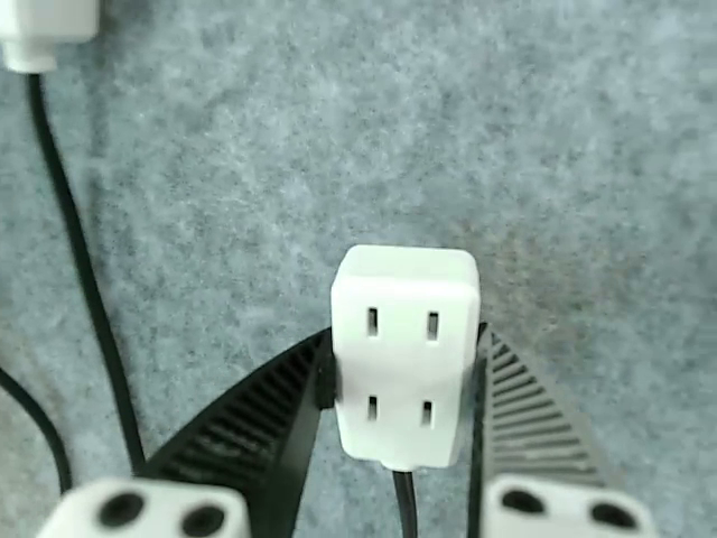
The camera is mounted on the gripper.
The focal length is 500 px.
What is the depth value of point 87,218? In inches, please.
6.1
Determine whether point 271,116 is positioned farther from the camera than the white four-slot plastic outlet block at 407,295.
yes
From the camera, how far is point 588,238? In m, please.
0.122
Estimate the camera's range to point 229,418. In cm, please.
9.3
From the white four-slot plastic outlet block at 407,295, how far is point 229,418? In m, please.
0.041
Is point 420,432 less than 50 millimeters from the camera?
no
